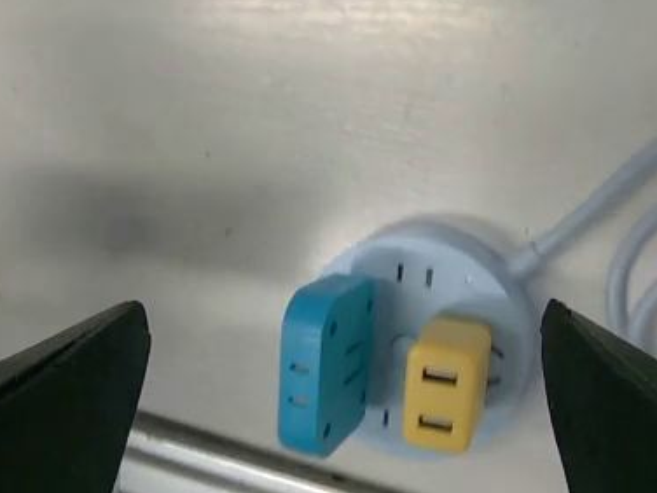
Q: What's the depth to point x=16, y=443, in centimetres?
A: Point x=16, y=443 sits about 9.9cm away.
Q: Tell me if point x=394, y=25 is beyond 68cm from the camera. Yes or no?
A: no
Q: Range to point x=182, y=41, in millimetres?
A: Around 341mm.
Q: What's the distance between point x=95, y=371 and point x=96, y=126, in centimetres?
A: approx 26.9cm
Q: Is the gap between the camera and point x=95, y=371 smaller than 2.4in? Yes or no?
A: no
